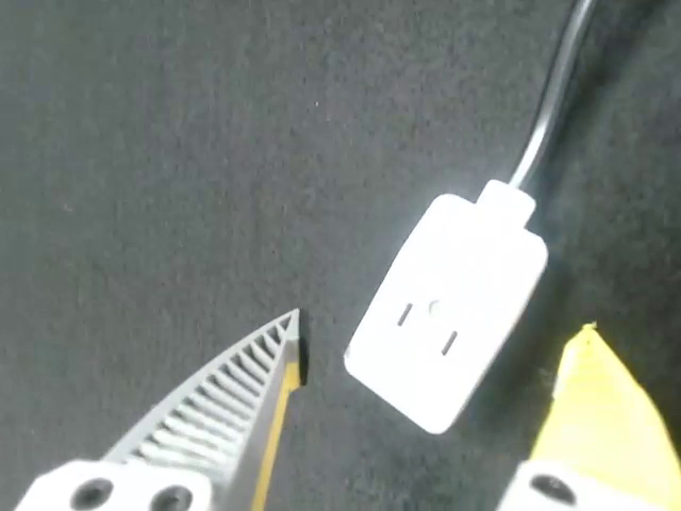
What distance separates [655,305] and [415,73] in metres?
0.090

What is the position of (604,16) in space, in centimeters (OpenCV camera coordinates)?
(7.0, -6.0, 12.3)

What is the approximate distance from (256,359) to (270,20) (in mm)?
120

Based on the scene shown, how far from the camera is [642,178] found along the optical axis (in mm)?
121

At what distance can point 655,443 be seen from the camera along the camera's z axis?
8.4 centimetres

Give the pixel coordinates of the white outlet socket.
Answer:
(446, 313)

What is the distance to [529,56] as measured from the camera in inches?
5.20

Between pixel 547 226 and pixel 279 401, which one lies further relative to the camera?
pixel 547 226

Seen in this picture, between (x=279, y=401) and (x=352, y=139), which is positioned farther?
(x=352, y=139)

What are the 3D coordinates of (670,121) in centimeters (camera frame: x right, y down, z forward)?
(8.3, -3.1, 11.8)

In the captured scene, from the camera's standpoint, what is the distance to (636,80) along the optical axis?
0.397 feet

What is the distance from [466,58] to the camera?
13.9 cm

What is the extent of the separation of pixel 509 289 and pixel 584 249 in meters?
0.029

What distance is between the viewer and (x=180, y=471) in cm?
7.5

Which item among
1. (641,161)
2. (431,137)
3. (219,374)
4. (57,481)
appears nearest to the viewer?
(57,481)

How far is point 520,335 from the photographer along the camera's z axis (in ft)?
0.436

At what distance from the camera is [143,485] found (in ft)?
0.234
